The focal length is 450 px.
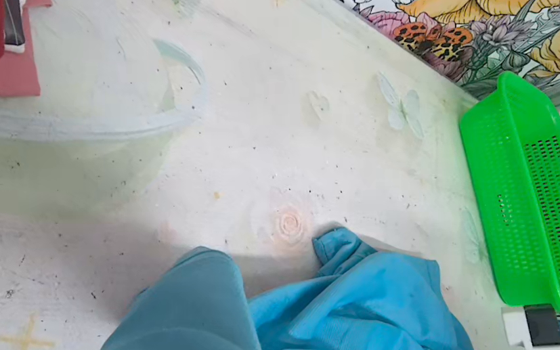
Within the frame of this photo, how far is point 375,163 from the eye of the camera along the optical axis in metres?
0.585

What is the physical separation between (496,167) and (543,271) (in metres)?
0.158

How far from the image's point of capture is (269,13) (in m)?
0.529

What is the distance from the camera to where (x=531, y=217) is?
2.140 ft

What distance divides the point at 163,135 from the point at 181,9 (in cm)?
12.9

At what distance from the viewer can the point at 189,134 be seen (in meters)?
0.406

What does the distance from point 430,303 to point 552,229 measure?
0.472 m

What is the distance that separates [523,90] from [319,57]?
1.420 feet

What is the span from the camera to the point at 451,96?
79.7 centimetres

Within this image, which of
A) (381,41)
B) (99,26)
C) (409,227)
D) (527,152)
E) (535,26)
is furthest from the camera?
(527,152)

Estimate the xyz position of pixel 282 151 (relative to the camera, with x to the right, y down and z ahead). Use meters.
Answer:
(0.003, -0.023, 0.478)

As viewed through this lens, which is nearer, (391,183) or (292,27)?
(292,27)

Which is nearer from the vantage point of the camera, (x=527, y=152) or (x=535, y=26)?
(x=535, y=26)

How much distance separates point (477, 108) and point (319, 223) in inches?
16.49

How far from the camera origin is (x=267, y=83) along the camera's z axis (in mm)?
492

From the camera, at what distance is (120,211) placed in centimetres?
34.5

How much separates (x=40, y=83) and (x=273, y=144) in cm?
22.0

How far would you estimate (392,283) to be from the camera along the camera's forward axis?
46.9cm

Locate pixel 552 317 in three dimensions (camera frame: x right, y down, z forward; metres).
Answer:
(0.248, 0.121, 0.414)

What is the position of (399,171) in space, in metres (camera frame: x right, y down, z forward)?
(0.161, -0.005, 0.616)

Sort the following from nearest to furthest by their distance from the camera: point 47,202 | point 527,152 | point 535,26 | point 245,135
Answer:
point 47,202 → point 245,135 → point 535,26 → point 527,152

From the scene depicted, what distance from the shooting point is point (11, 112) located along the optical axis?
1.029 ft

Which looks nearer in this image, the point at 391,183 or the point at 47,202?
the point at 47,202
